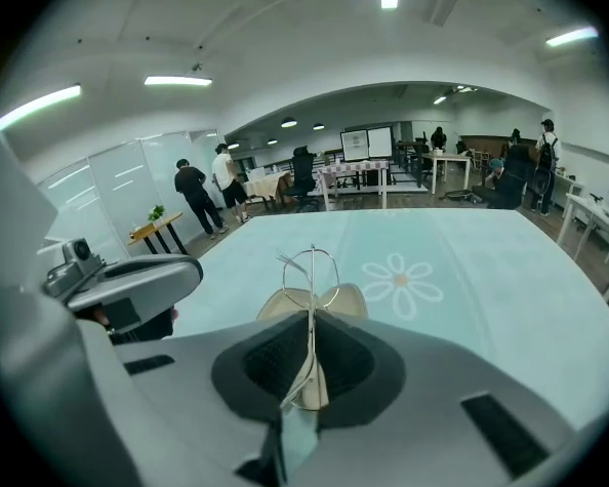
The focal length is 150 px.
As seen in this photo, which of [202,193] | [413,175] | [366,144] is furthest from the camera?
[413,175]

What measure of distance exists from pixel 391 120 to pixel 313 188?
3.995m

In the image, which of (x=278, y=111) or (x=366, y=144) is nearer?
(x=366, y=144)

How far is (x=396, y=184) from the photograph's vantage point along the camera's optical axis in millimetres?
2902

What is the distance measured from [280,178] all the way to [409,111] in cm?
475.1

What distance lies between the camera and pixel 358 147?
2.046 meters

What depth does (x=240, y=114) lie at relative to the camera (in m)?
2.969

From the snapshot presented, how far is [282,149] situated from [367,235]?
5.898 metres

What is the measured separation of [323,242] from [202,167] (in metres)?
4.260

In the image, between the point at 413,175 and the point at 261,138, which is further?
the point at 261,138

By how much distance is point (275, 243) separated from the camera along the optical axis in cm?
47.7

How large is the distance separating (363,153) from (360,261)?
2370 millimetres

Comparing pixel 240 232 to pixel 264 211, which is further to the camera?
pixel 264 211

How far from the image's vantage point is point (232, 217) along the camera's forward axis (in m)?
3.767

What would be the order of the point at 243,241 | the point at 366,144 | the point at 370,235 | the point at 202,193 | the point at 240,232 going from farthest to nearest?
the point at 202,193
the point at 366,144
the point at 240,232
the point at 243,241
the point at 370,235

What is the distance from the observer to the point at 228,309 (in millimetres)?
286

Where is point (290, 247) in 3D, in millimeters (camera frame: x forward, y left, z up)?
(436, 39, -12)

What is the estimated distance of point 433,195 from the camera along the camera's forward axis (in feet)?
7.173

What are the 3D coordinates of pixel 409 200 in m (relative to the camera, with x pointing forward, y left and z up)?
(2.220, -1.759, 0.714)

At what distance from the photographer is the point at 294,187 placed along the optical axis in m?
2.728

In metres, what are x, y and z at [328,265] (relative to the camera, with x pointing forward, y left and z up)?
(0.335, -0.053, -0.048)

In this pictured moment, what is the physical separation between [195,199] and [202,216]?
1.226 ft

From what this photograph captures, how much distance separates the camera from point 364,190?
118.71 inches
